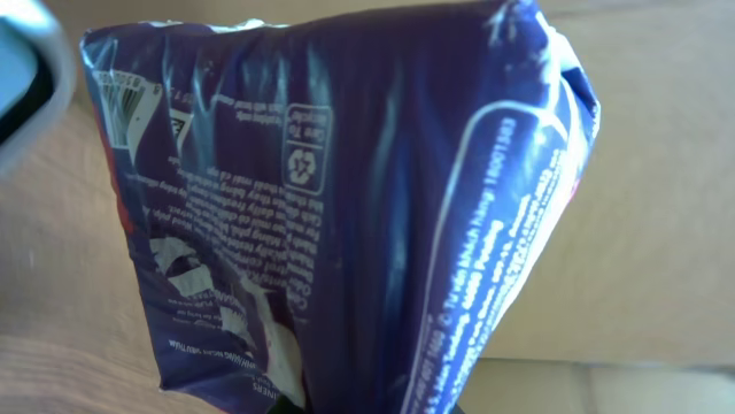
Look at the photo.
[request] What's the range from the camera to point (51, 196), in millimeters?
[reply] 213
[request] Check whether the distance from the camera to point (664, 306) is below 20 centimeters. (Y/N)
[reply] N.
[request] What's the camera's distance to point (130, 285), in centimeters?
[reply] 25.8
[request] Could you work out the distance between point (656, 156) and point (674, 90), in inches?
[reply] 2.3
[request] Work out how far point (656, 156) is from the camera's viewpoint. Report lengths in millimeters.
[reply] 267
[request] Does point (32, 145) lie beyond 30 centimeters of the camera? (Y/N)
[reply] N.
